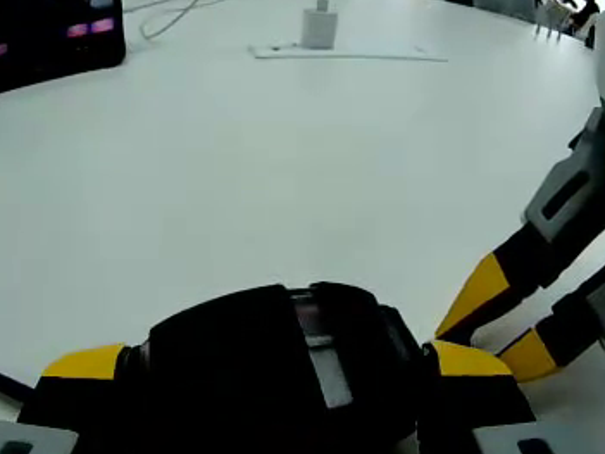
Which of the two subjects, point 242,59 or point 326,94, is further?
point 242,59

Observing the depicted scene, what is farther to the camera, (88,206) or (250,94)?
(250,94)

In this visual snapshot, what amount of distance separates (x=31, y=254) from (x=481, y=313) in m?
0.248

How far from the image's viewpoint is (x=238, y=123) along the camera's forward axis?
302 mm

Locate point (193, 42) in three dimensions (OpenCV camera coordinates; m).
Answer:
(-0.152, -0.256, 0.448)

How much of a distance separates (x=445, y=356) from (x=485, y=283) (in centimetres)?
6.6

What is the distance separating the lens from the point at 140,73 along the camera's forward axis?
364mm

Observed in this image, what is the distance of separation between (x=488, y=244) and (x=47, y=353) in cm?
27.1

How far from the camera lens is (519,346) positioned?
0.127 metres

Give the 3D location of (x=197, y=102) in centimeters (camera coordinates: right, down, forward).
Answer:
(-10.0, -11.6, 32.1)

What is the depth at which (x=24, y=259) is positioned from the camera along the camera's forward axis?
0.175m

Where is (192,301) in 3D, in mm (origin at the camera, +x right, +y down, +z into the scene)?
(-56, 39, 178)

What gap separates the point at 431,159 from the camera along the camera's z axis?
0.963ft

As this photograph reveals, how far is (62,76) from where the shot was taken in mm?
350

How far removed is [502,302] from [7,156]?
14.54 inches

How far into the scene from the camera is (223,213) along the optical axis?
0.738ft

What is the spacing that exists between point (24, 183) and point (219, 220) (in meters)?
0.161

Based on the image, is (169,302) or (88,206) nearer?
(169,302)

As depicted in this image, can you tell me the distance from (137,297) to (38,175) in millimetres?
149

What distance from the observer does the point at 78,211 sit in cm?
20.8

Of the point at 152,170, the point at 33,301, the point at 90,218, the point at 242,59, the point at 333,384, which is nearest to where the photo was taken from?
the point at 333,384

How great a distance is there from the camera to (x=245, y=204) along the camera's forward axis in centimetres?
23.3

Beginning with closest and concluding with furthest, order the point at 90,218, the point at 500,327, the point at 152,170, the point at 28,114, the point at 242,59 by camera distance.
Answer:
1. the point at 500,327
2. the point at 90,218
3. the point at 152,170
4. the point at 28,114
5. the point at 242,59
